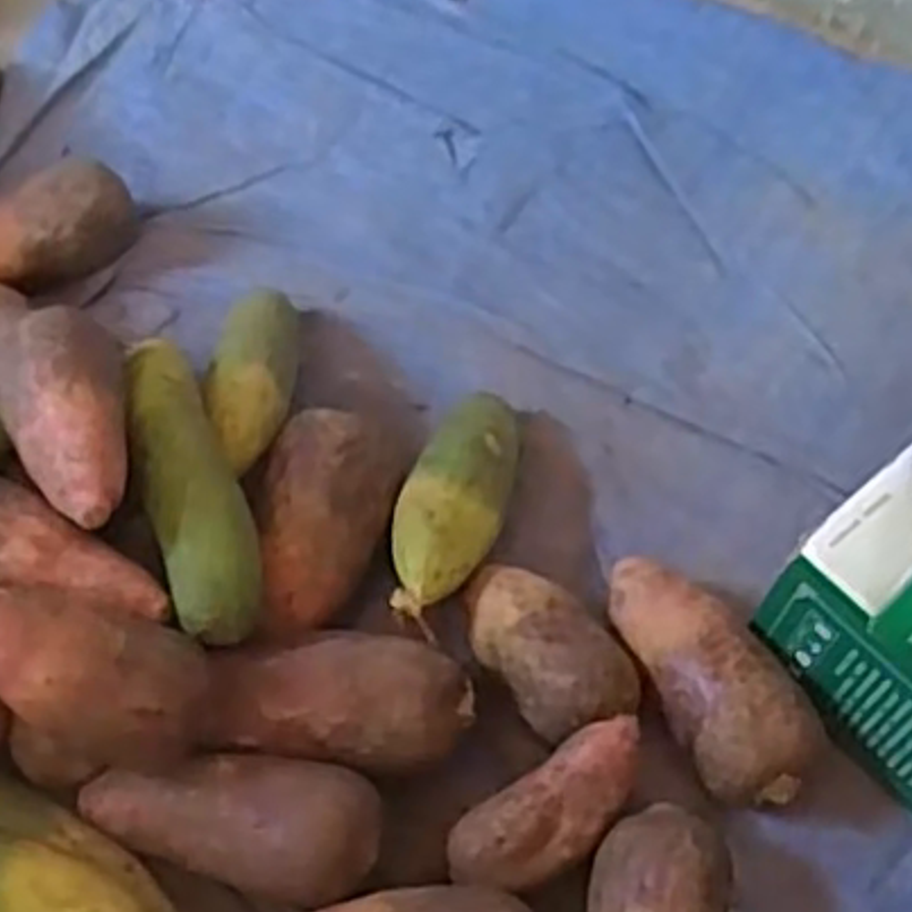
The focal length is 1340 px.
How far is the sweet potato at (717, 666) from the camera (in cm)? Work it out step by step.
Endpoints: (635, 556), (786, 805)
True size ≈ 17.3 cm
Size in pixels = sqrt((786 - 635)^2 + (805 - 556)^2) = 291 px
Depth = focal length * true size / size in pixels = 1340 * 17.3 / 291 = 79.7 cm
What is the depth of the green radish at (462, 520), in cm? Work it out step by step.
Endpoints: (504, 401), (400, 611)
True size ≈ 14.8 cm
Size in pixels = sqrt((504 - 400)^2 + (611 - 401)^2) = 234 px
Depth = focal length * true size / size in pixels = 1340 * 14.8 / 234 = 84.8 cm
